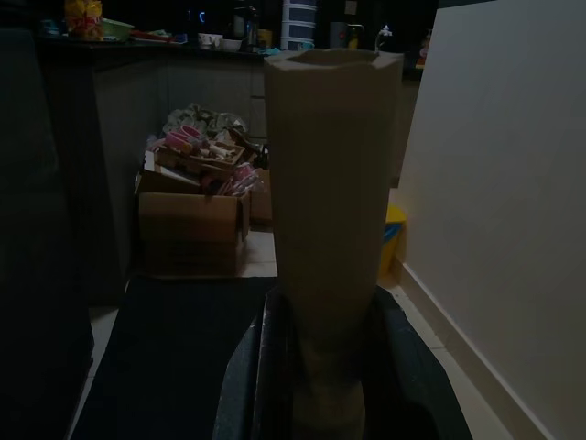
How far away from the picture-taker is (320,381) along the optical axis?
8.7 centimetres

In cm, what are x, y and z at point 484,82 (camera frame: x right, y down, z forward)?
(48.3, -33.0, 92.3)

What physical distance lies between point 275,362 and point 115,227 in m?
1.033

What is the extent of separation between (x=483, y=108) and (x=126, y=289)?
1.114 meters

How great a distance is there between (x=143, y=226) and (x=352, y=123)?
1.179 metres

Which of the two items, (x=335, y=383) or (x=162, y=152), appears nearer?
(x=335, y=383)

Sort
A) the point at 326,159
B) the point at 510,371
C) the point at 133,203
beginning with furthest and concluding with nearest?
the point at 133,203, the point at 510,371, the point at 326,159

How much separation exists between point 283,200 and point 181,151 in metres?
1.205

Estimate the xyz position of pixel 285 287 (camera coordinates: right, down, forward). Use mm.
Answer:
(-1, 15, 79)

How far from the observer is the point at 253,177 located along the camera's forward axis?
130.2 centimetres

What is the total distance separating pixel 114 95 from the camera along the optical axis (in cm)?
97.6

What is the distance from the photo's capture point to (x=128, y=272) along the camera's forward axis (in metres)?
1.130

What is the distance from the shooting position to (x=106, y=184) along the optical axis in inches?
36.33

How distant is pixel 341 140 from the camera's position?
0.210 ft

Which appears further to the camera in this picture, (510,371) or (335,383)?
(510,371)

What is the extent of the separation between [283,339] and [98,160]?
3.144 ft

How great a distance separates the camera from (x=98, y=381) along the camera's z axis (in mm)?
852

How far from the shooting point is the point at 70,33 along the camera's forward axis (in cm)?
132.4

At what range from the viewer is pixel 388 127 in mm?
67

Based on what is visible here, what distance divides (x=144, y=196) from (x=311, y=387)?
1146 millimetres

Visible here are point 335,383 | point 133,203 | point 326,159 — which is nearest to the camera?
point 326,159

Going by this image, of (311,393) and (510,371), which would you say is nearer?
(311,393)

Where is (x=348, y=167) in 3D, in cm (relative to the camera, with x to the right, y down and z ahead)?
(1.0, -0.8, 6.6)
